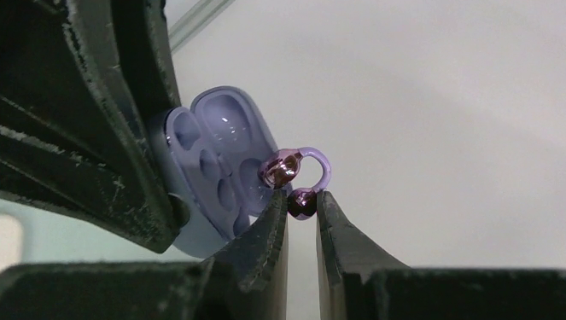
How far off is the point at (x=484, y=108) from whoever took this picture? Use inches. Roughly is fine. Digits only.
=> 21
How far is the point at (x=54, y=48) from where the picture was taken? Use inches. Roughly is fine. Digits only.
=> 4
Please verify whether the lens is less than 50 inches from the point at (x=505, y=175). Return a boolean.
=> true
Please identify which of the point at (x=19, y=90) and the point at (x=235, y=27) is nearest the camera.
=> point at (x=19, y=90)
